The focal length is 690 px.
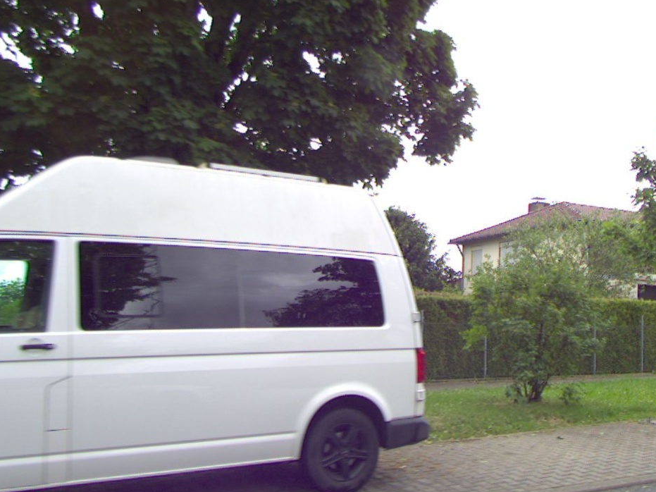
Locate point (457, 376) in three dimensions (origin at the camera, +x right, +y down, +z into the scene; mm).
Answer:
(3063, 2935, 16049)

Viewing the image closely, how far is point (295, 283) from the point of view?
5.37 metres

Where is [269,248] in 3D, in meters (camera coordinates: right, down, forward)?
(-0.45, 0.02, 5.40)

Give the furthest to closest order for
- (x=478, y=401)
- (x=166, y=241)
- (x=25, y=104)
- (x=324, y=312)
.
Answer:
(x=478, y=401) > (x=25, y=104) > (x=324, y=312) > (x=166, y=241)

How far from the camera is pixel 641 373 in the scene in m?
16.0

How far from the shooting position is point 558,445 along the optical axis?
7.27 meters

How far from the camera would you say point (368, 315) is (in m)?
5.61

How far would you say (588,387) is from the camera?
1263 centimetres

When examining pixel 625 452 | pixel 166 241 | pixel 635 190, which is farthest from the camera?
pixel 635 190

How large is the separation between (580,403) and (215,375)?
7.12 metres

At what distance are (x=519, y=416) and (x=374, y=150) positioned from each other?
160 inches

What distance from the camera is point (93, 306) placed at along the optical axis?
4588mm

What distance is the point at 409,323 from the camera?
229 inches

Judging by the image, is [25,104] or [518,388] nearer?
[25,104]

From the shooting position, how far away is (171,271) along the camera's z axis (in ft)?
16.4

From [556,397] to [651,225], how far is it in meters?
5.12

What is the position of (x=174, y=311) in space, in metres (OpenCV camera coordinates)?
(-1.08, 0.45, 4.91)

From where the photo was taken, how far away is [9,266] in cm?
527

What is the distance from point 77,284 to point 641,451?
5810 millimetres

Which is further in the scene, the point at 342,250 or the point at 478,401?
the point at 478,401

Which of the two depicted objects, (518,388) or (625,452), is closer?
(625,452)

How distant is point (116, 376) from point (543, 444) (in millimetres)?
4916

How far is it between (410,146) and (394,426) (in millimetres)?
4974
